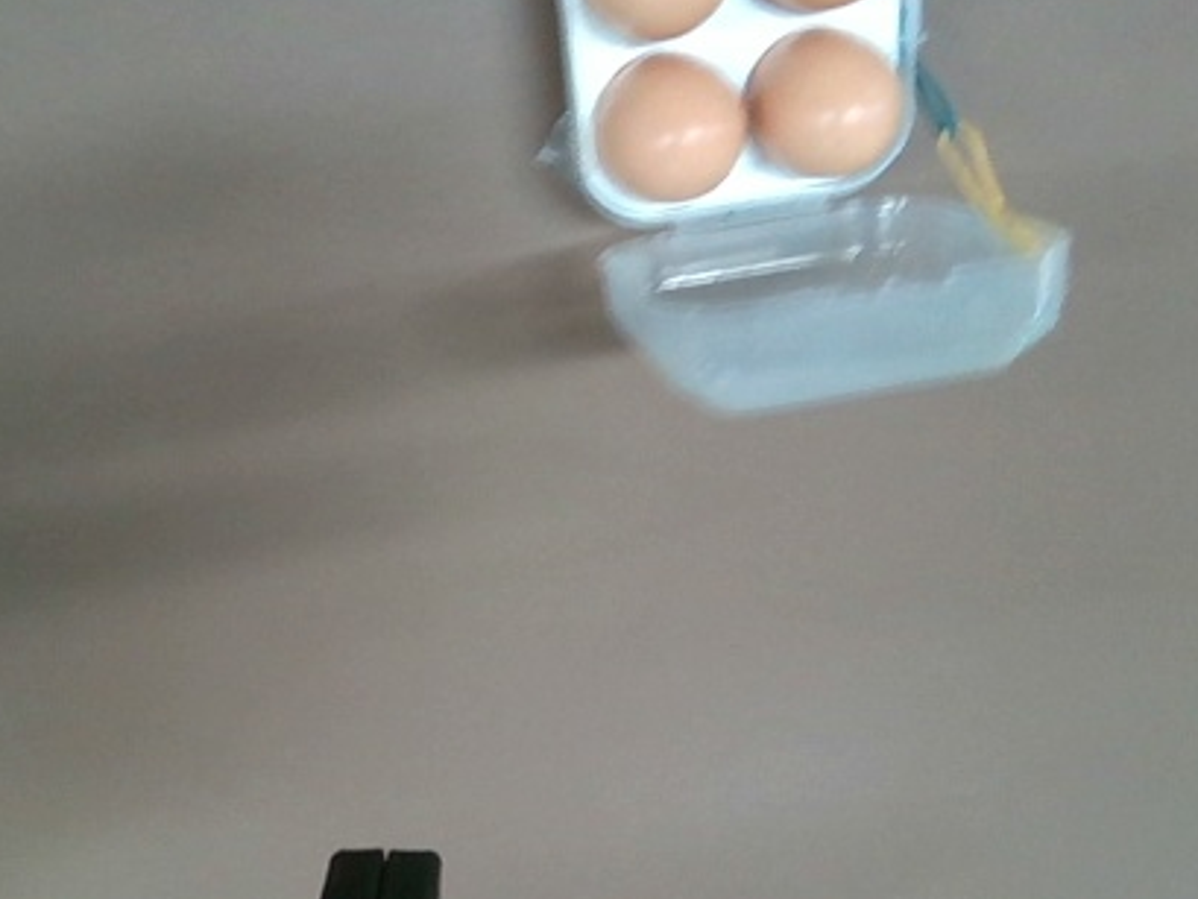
How wide must the gripper open to fit around the orange-brown egg at x=821, y=92? approximately 4.2 centimetres
What distance separates the orange-brown egg at x=821, y=92 from the camera? approximately 31.1 centimetres
